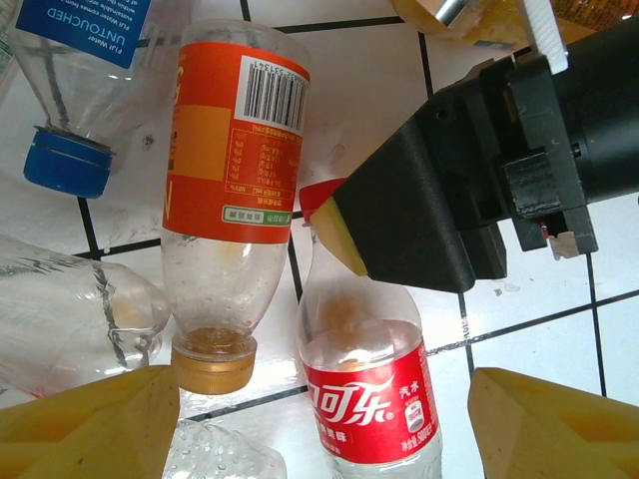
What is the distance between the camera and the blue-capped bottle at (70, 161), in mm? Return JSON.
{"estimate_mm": 159}
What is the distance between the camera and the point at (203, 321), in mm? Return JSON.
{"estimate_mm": 173}
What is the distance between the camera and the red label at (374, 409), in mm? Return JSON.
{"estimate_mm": 173}
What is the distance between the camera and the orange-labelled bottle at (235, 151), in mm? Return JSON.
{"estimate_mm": 154}
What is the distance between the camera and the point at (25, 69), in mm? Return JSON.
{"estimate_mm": 149}
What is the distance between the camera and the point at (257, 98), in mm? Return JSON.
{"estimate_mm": 153}
